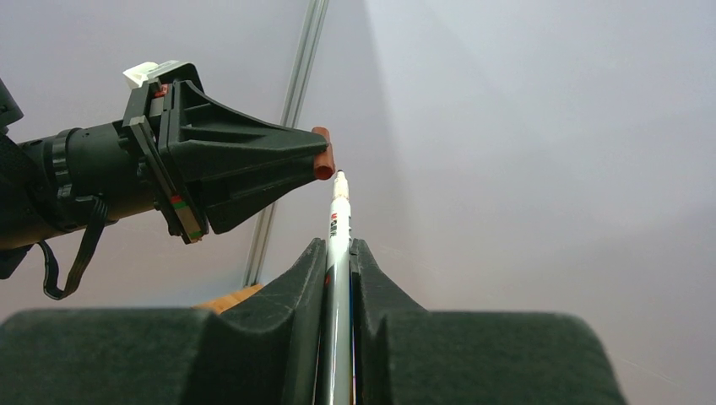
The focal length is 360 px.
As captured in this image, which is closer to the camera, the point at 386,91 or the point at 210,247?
the point at 386,91

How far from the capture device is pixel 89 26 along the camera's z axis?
1.630 feet

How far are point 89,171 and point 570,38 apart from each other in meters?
0.693

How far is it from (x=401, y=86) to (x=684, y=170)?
1.610ft

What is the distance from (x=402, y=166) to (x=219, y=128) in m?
0.585

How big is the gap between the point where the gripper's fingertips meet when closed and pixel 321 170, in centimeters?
6.9

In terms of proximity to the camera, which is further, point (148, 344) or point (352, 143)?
point (352, 143)

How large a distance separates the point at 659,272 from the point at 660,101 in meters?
0.263

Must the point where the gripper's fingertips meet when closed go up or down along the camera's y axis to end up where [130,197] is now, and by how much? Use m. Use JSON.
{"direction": "up", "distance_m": 0.021}

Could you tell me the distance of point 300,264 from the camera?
0.113 m

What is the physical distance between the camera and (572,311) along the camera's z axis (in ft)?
2.052

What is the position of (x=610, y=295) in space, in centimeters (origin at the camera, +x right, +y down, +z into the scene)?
(42.5, 15.8, 59.5)

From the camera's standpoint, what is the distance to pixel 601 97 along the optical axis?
58.3cm

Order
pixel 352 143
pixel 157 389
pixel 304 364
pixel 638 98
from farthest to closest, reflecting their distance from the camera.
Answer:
pixel 352 143
pixel 638 98
pixel 304 364
pixel 157 389

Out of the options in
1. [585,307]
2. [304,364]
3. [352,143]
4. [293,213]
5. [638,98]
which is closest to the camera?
[304,364]

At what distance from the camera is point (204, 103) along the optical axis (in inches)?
9.20

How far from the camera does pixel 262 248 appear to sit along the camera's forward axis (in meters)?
0.947

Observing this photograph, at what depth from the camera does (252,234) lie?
36.30 inches

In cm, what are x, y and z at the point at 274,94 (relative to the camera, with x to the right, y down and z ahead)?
(-18.1, -24.1, 82.1)

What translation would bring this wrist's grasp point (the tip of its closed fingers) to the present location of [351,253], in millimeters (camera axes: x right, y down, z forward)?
(5, -1, -22)

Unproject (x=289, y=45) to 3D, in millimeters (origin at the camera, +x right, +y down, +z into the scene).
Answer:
(-145, -345, 804)

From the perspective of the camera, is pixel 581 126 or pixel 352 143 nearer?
pixel 581 126

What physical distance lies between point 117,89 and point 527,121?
677mm

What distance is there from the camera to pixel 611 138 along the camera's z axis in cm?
58.1

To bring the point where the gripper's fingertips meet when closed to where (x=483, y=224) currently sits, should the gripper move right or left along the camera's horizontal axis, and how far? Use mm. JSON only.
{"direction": "right", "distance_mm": 251}

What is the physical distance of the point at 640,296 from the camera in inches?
22.68

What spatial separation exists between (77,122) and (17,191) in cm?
41.9
